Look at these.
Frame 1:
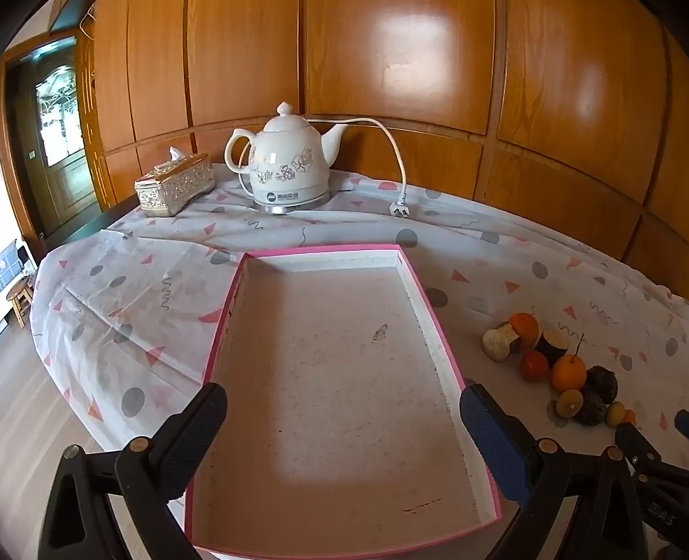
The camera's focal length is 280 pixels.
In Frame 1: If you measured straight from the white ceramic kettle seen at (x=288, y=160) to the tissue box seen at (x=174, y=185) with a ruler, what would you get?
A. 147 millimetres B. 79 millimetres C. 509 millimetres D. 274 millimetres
D.
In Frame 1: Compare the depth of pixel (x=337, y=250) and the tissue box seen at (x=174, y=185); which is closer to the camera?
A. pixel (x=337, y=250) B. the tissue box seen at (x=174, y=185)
A.
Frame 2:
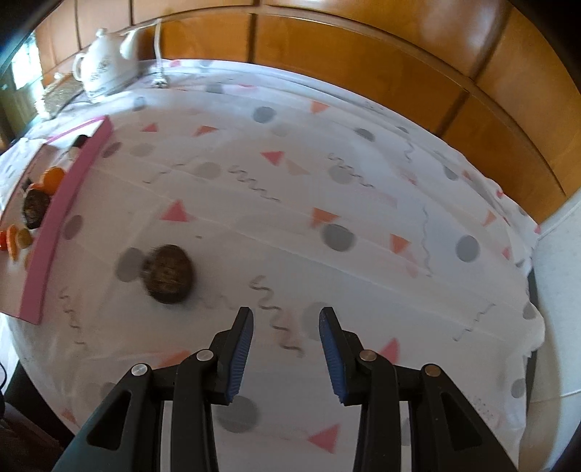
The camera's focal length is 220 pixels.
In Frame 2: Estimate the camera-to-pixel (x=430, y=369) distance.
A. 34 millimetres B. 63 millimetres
B.
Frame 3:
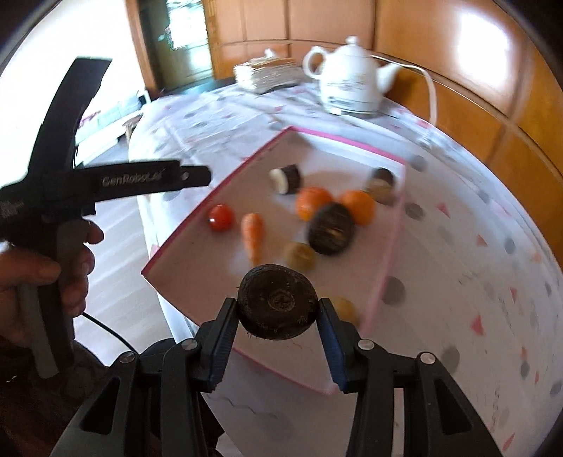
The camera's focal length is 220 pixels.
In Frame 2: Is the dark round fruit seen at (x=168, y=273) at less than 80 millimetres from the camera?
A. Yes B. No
B.
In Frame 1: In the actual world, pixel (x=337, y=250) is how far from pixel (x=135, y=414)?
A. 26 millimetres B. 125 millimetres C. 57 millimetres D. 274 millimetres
D.
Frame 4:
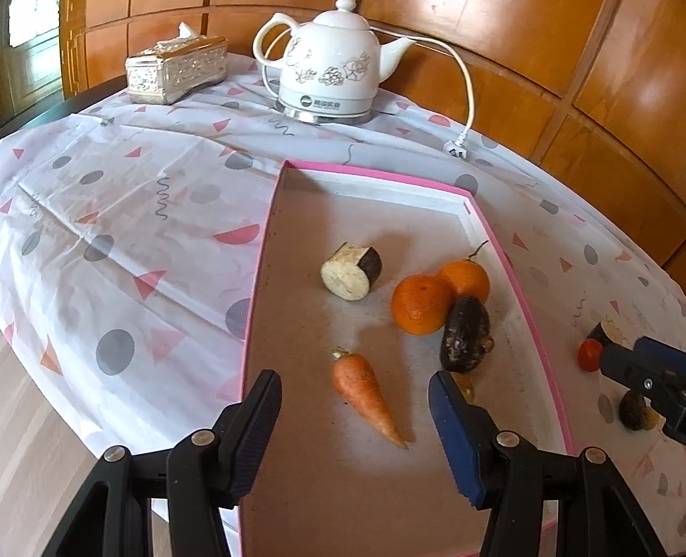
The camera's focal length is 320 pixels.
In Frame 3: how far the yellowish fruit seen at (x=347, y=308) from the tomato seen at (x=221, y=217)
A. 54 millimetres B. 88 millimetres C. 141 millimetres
C.
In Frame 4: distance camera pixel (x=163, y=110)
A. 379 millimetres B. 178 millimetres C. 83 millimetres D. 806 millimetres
A.
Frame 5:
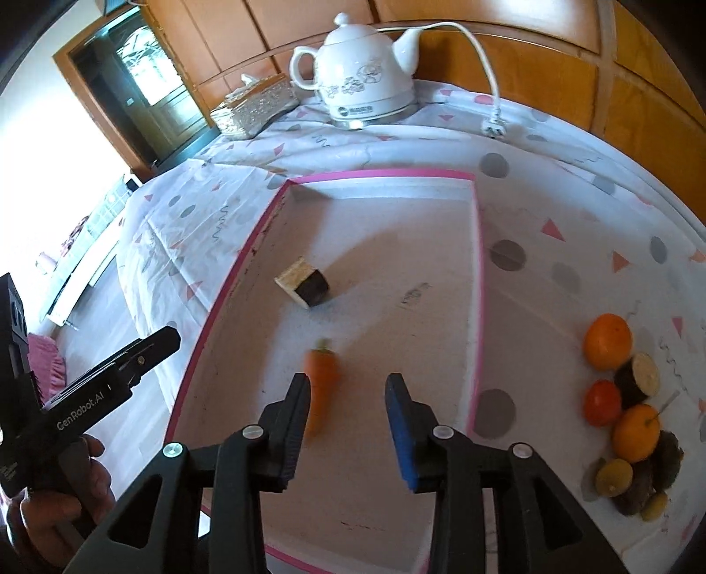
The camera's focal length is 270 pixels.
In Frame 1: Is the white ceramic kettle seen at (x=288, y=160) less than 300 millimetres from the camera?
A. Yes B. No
B.
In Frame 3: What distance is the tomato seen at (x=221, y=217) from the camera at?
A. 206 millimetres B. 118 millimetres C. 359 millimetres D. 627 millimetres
A.
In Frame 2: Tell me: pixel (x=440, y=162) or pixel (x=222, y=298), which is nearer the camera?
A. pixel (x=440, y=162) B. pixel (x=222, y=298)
B.
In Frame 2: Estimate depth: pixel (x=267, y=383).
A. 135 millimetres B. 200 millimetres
A.
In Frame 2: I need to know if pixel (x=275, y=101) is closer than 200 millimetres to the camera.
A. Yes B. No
B.
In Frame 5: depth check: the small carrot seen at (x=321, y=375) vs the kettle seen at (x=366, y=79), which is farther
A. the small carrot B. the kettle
B.
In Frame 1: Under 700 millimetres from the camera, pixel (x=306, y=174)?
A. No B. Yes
B.
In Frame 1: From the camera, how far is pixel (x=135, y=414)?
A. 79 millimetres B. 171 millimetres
B.
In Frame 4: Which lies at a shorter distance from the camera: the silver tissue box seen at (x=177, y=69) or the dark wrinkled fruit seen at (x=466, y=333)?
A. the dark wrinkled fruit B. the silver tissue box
A.
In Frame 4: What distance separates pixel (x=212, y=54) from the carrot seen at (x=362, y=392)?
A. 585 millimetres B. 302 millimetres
A.
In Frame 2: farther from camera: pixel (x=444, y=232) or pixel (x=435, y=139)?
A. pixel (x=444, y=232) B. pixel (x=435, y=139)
B.
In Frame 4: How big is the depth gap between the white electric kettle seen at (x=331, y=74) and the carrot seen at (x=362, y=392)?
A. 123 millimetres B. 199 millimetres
B.
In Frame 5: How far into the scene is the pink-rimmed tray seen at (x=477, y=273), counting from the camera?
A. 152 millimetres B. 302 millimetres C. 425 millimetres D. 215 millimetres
A.
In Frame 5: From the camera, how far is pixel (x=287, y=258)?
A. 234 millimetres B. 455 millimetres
A.
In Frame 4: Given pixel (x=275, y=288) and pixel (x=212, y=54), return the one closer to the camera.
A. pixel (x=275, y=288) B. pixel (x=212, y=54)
A.
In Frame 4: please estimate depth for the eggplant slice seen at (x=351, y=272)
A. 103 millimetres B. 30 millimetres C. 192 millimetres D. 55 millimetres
C.
